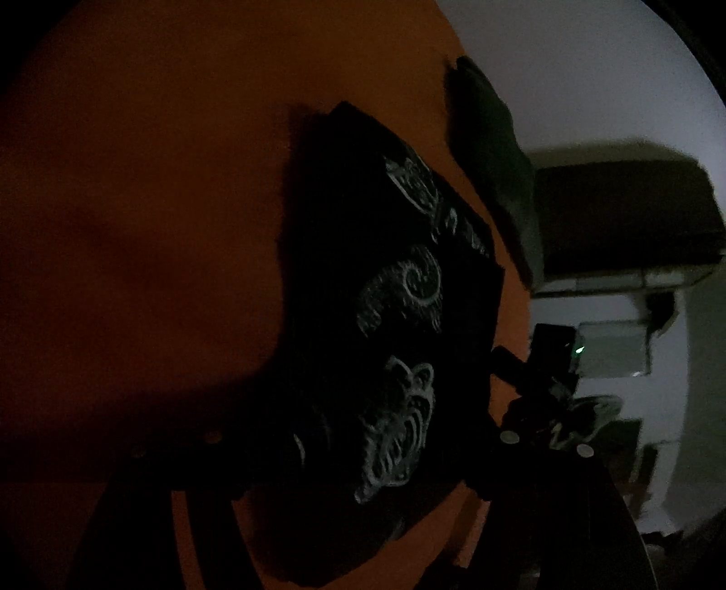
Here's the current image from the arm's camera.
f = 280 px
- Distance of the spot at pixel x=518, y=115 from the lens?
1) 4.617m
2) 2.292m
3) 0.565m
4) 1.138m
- 4)
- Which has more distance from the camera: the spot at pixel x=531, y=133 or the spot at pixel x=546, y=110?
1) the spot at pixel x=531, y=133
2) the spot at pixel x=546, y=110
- 1)
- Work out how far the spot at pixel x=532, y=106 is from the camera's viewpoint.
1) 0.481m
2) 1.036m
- 2)
